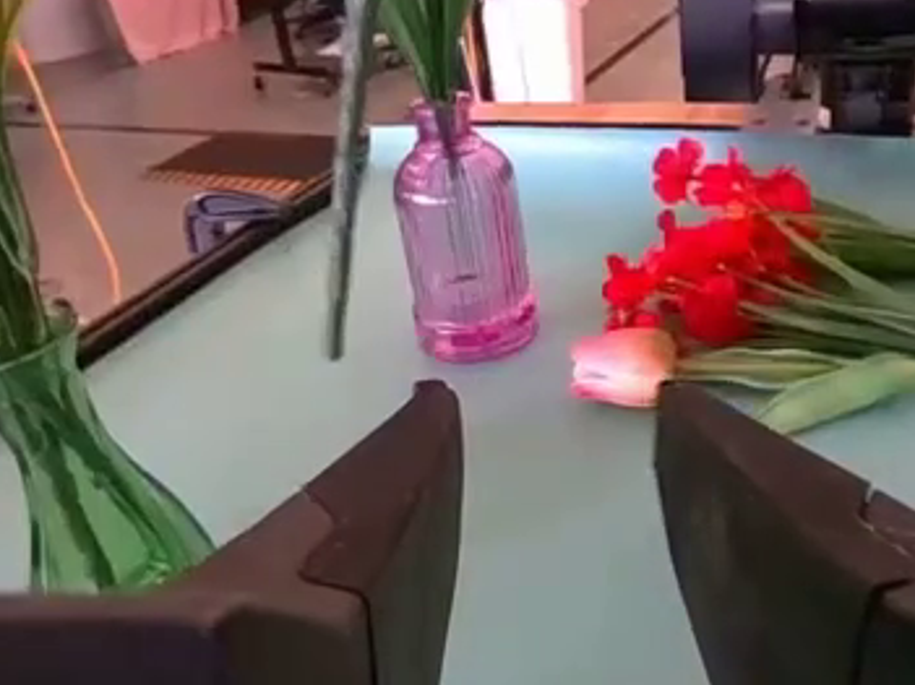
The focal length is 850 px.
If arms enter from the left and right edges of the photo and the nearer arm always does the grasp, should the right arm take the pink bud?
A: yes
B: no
A: yes
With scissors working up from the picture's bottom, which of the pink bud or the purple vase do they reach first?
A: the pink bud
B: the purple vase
A: the pink bud
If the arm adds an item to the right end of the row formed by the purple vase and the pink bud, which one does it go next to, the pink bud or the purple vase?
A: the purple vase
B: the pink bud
B: the pink bud
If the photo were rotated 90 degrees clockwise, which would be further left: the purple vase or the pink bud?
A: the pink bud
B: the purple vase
A: the pink bud
